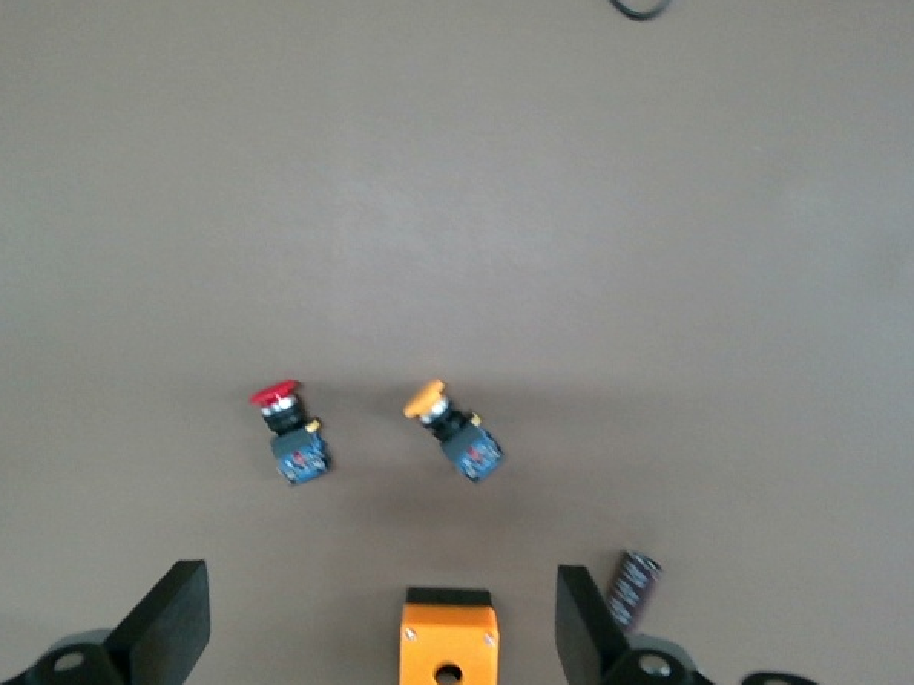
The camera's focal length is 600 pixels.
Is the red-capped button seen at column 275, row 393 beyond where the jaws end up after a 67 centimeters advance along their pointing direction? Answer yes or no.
no
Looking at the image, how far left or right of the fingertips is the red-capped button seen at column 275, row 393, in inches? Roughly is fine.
left 4 inches
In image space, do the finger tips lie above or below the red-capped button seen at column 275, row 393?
below
